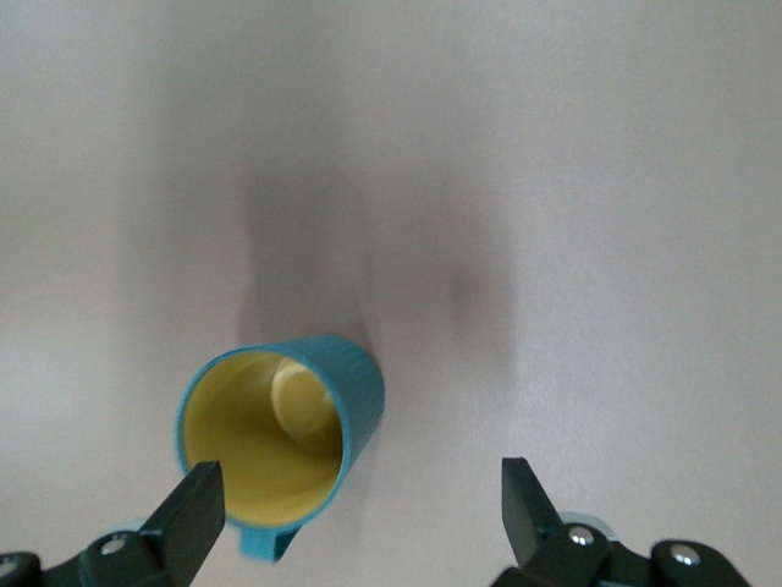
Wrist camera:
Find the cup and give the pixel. (354, 391)
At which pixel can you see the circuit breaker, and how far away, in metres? No circuit breaker in view
